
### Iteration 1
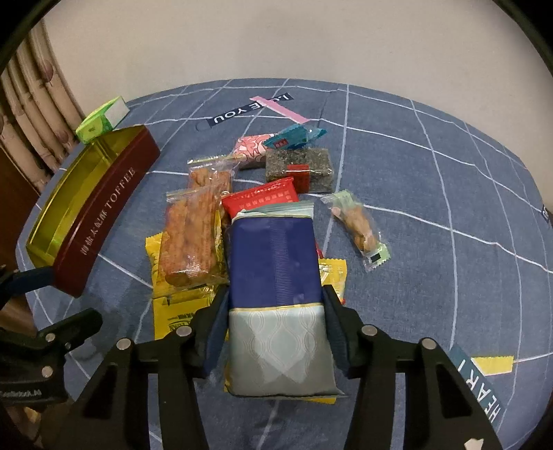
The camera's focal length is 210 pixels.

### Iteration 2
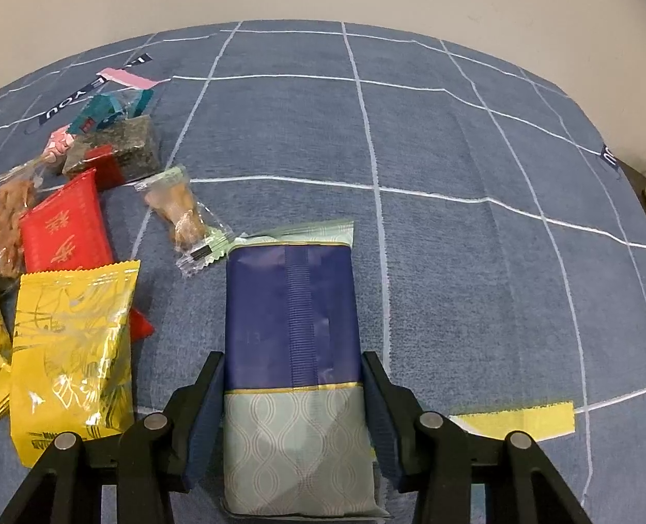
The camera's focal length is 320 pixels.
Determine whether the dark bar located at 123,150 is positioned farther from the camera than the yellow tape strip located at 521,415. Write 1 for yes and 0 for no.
1
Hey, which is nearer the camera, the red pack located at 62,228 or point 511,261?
The red pack located at 62,228
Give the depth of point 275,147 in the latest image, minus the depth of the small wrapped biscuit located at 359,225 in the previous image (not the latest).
3.3 cm
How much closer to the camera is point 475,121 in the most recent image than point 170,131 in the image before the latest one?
6.1 cm
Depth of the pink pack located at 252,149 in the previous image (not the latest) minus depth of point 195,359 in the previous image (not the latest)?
13.2 cm
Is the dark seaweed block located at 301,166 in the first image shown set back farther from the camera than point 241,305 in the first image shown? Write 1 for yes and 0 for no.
1
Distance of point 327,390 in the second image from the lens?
10.3 cm
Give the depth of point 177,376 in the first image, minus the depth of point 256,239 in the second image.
-8.2 cm
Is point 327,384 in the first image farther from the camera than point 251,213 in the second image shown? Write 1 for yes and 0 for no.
0
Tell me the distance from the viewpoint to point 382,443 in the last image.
8.0 cm
